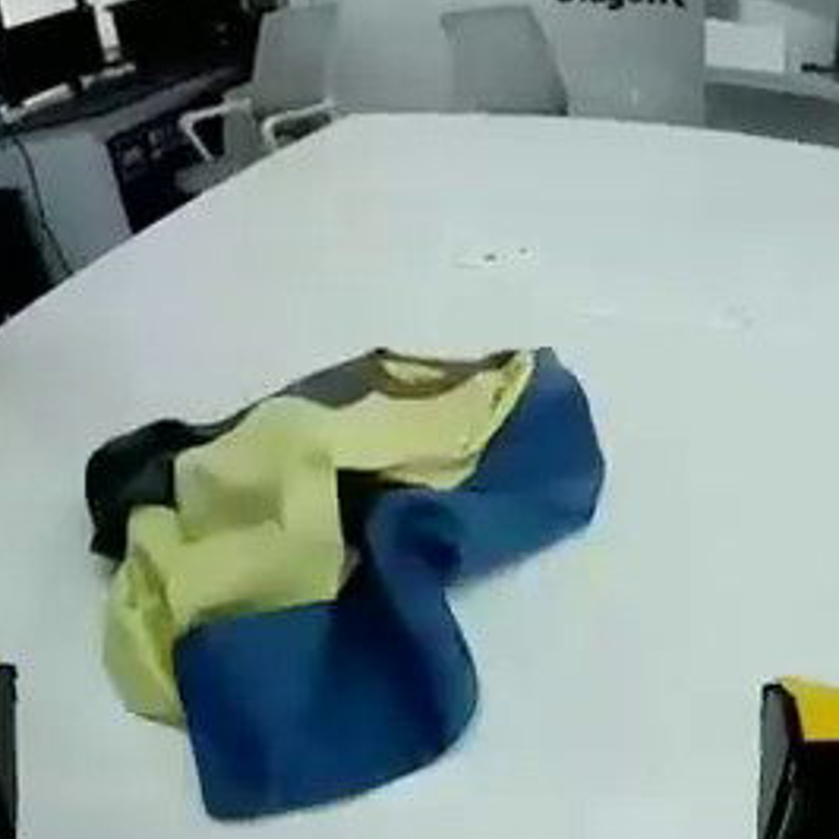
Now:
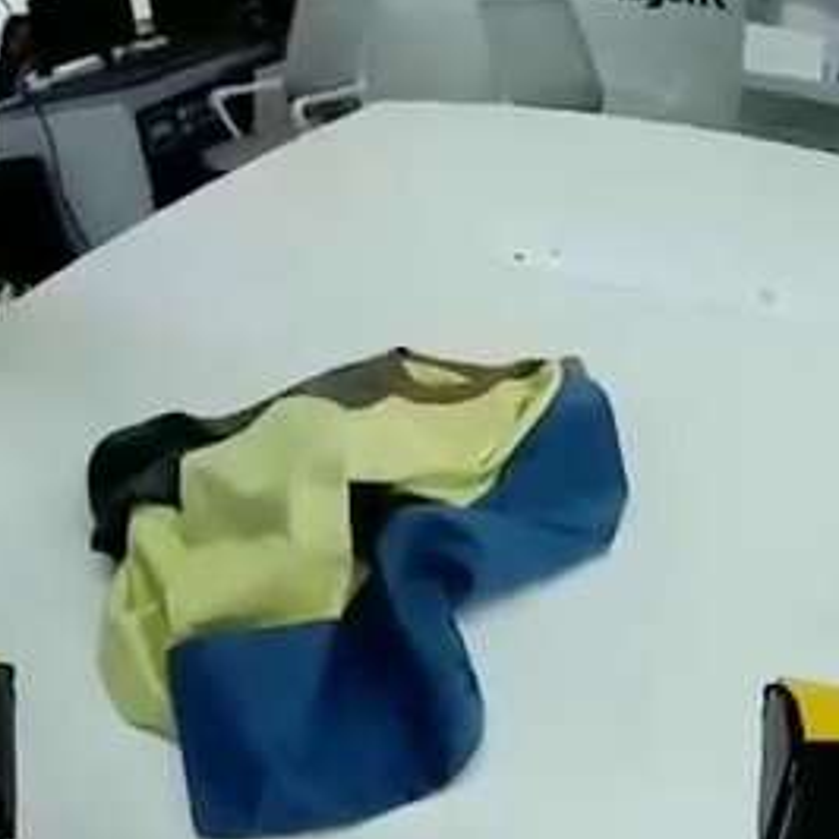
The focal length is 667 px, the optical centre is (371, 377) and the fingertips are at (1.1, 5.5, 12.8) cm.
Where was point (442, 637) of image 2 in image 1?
[433, 612]
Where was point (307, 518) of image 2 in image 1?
[299, 506]
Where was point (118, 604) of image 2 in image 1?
[120, 601]
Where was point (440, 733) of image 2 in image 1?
[435, 703]
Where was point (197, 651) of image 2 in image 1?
[200, 639]
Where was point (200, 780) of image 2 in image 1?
[208, 762]
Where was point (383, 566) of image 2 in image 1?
[373, 548]
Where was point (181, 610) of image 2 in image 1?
[182, 601]
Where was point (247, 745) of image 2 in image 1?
[252, 725]
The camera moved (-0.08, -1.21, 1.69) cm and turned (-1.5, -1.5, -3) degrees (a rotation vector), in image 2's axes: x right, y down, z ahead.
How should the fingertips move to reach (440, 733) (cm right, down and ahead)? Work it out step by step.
In image 1: (435, 703)
Lens distortion: too large to triangulate
Estimated depth ~ 23.8 cm
Right of the camera ~ 2.7 cm
Down from the camera ~ 14.2 cm
From the fingertips = (right, down, depth) - fingertips = (2.7, 14.2, 23.8) - (1.1, 5.5, 12.8) = (1.6, 8.7, 11.0) cm
Between the fingers? no
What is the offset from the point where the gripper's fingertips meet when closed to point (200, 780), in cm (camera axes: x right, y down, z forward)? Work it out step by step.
In image 1: (208, 762)
Lens distortion: too large to triangulate
Estimated depth ~ 23.0 cm
Right of the camera ~ -7.0 cm
Down from the camera ~ 16.5 cm
From the fingertips = (right, down, depth) - fingertips = (-7.0, 16.5, 23.0) - (1.1, 5.5, 12.8) = (-8.1, 11.0, 10.2) cm
Between the fingers? no
